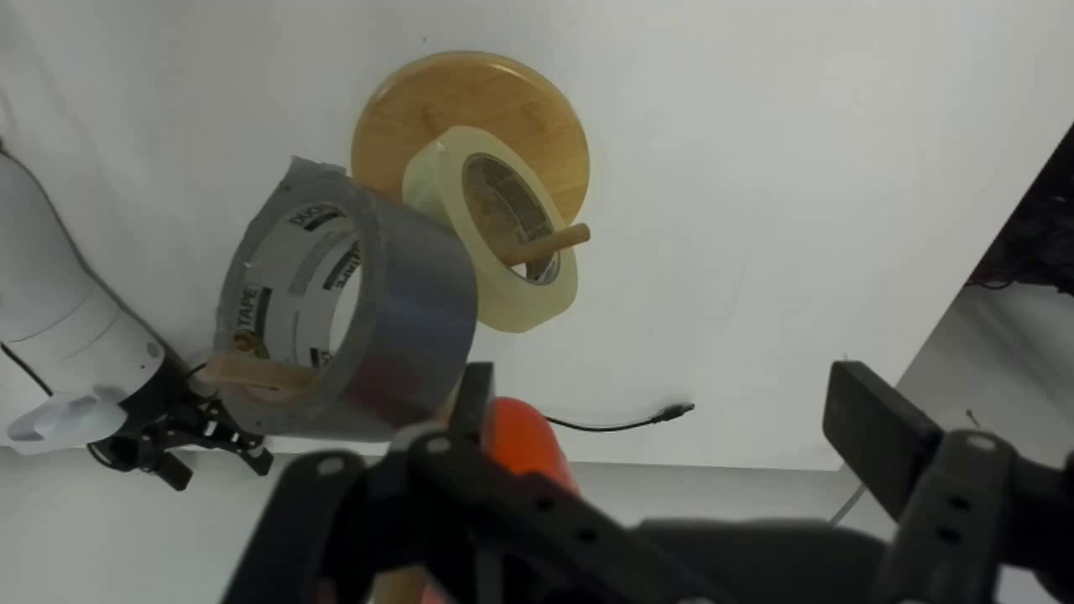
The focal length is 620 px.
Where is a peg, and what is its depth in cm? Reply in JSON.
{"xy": [261, 372], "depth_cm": 23.1}
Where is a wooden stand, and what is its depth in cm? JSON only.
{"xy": [461, 85], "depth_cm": 37.8}
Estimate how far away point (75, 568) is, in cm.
62.6
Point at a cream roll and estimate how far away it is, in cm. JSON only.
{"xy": [520, 309], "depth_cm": 30.7}
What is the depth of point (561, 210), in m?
0.438
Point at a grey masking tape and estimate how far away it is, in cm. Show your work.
Location: (424, 310)
Edges: (286, 436), (402, 205)
Span in the image = √((402 − 286)² + (436 − 205)²) = 258 px
True span ≈ 9.2 cm
Depth = focal length × true span ÷ span in the image = 620 × 9.2 ÷ 258 = 22.1 cm
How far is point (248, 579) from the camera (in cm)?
8.4
